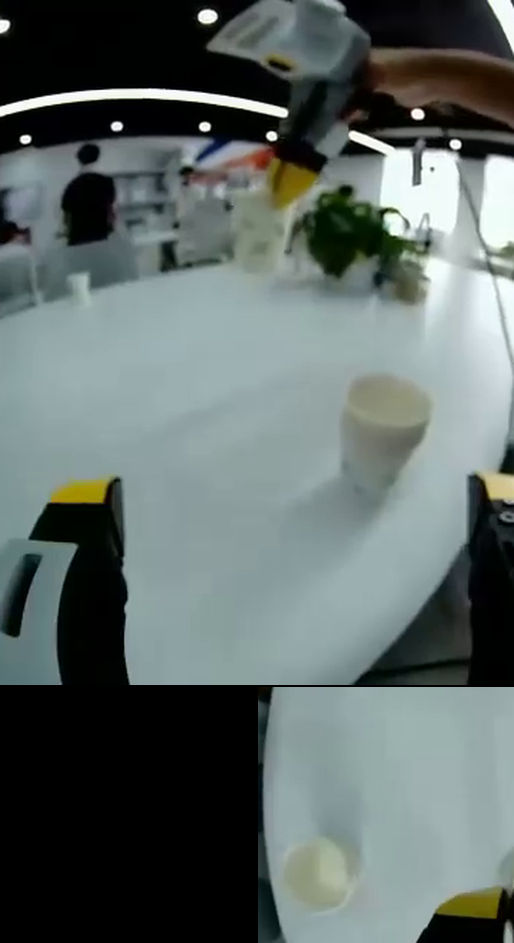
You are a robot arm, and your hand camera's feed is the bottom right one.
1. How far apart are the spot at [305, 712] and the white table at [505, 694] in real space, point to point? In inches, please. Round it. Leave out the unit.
12
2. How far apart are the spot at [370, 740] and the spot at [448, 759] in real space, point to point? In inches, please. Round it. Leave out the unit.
4
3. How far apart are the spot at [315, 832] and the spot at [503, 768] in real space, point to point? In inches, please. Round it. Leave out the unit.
11
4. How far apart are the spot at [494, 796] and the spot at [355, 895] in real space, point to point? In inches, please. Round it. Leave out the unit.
9
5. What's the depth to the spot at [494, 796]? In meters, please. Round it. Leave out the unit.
0.36
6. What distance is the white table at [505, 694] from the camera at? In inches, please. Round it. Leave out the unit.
14
